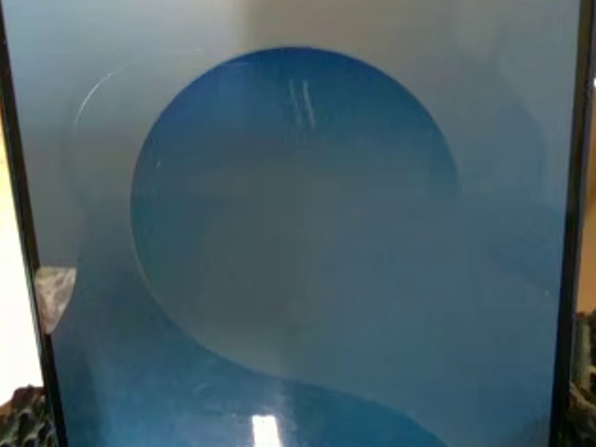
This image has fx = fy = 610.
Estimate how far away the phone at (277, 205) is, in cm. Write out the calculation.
Actual size ≈ 7.6 cm
Opposite edges: (17, 205), (579, 205)
Size in the image = 579 - 17 = 562 px
Distance from the camera = focal length · actual size / size in the image = 610 · 7.6 / 562 = 8.2 cm
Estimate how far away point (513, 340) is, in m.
0.087
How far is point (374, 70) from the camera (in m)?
0.079
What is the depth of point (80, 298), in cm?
8.6
